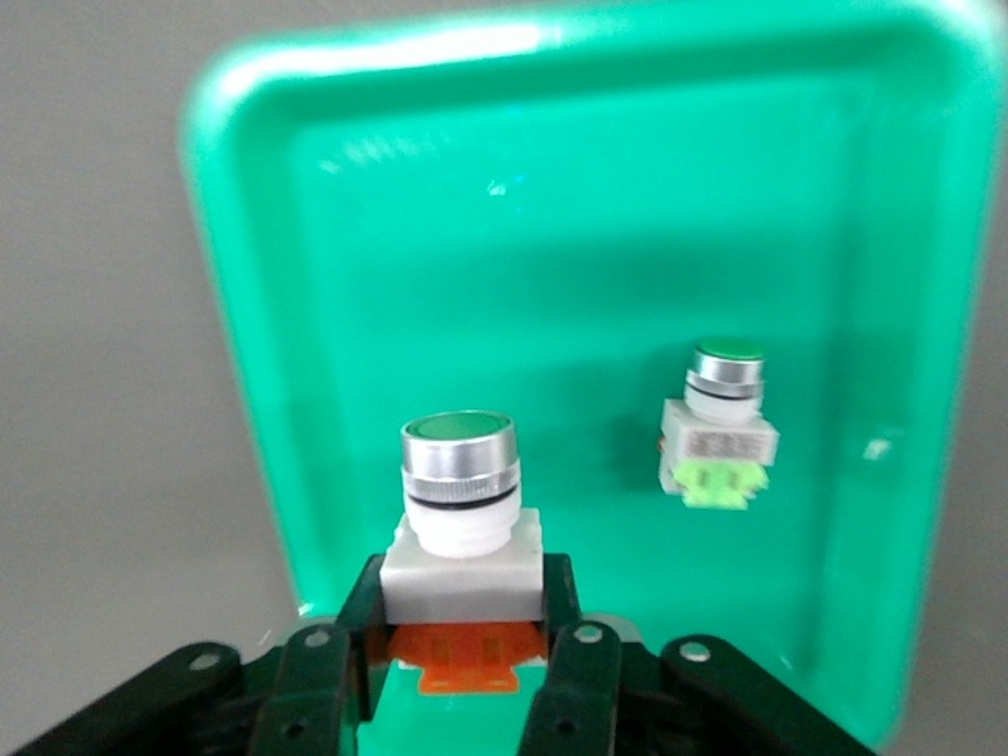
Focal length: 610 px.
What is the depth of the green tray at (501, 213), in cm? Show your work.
Physical size ≈ 27.2 cm
Edge pixels: (211, 257), (959, 378)
Size in pixels = √((959 − 211)² + (378 − 257)²) = 758 px
Distance = focal length × physical size ÷ size in pixels = 610 × 27.2 ÷ 758 = 21.9 cm
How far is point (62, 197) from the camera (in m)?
0.235
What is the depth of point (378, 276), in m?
0.242
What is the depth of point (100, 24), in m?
0.214
